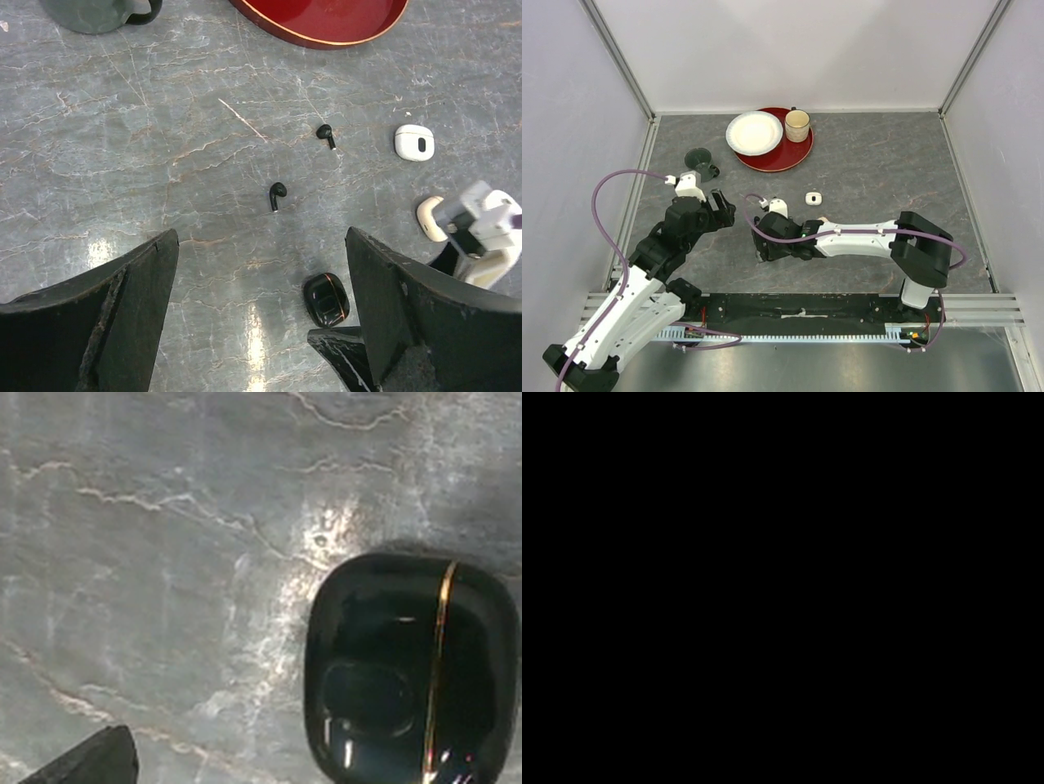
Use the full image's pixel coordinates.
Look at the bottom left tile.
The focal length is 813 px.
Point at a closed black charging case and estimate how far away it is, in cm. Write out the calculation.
Position in the image: (413, 679)
Opposite edges: (304, 668), (516, 691)
Span in pixels = √((516 - 304)² + (691 - 668)²) = 213 px
Physical span ≈ 4.3 cm
Distance from the camera = focal length · physical span / span in pixels = 813 · 4.3 / 213 = 16.4 cm
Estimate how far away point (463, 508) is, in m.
0.170
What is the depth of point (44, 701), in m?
0.216
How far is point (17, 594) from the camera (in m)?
0.210
